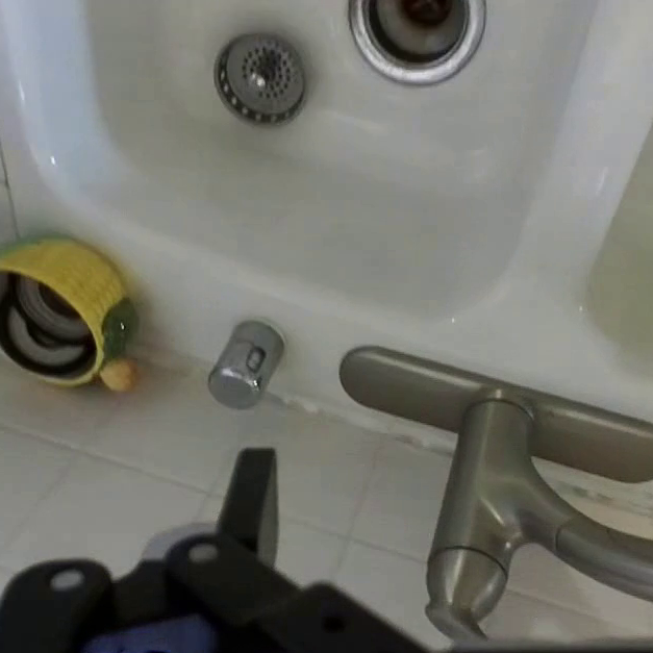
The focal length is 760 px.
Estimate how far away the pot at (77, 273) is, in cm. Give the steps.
True size ~ 10.8 cm
Opposite edges: (30, 372), (41, 235)
Apparent size = sqrt((41 - 30)**2 + (372 - 235)**2) = 137 px
Depth = focal length * true size / apparent size = 760 * 10.8 / 137 = 59.9 cm
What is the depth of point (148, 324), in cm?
62.7
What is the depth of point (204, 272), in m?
0.57
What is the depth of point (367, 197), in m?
0.56
